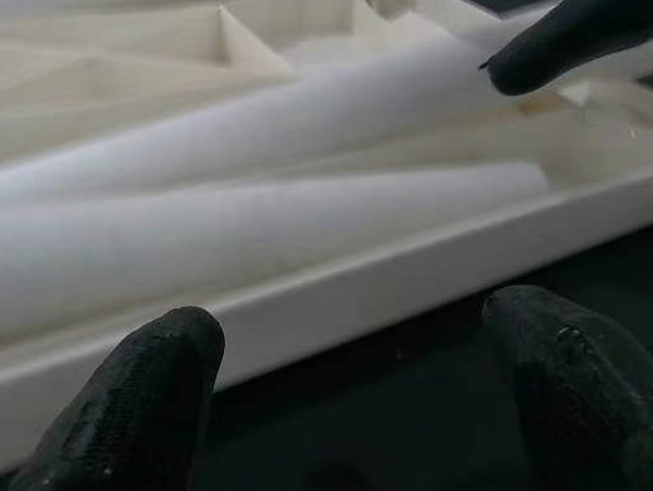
distance from camera to the spot at (x=151, y=271)? In m, please. No need to be exact.

around 0.14 m

What's the camera's distance to the spot at (x=23, y=332)? In m, please. No need to be exact.

around 0.13 m

Give me the range from the camera to the spot at (x=352, y=421). In m, please. No need to be exact.

around 0.15 m

Now find how far the spot at (x=302, y=445) is from the spot at (x=159, y=256). In m, please. No need to be exact.

around 0.07 m

What's the distance from my viewpoint to the spot at (x=302, y=445)? In m, please. No need to be exact.

around 0.14 m

what depth is the spot at (x=159, y=256) at
In m, please. No need to be exact.

around 0.14 m

Give me the depth of the spot at (x=311, y=460). In m, please. No need to be exact.

around 0.14 m

What distance is there between the spot at (x=293, y=227) and the spot at (x=311, y=460)? In m, please. No need to be exact.

around 0.07 m

